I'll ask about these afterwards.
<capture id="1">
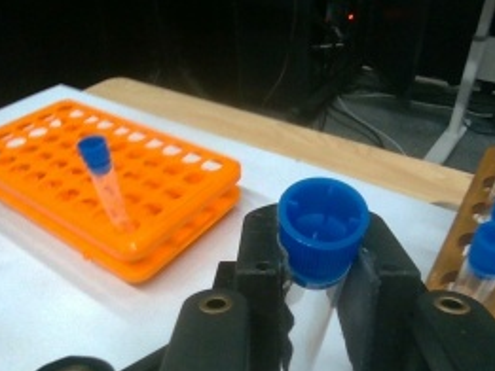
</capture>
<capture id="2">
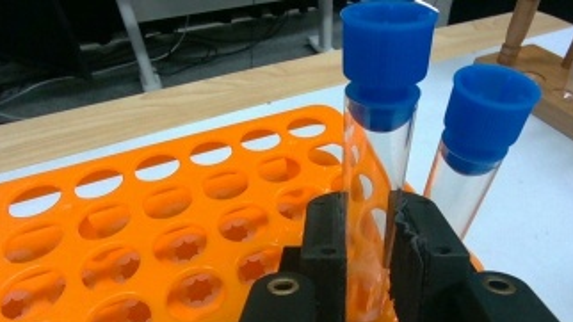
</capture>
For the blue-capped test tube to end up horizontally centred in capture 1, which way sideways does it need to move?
right
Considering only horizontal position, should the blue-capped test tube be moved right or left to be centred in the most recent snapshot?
left
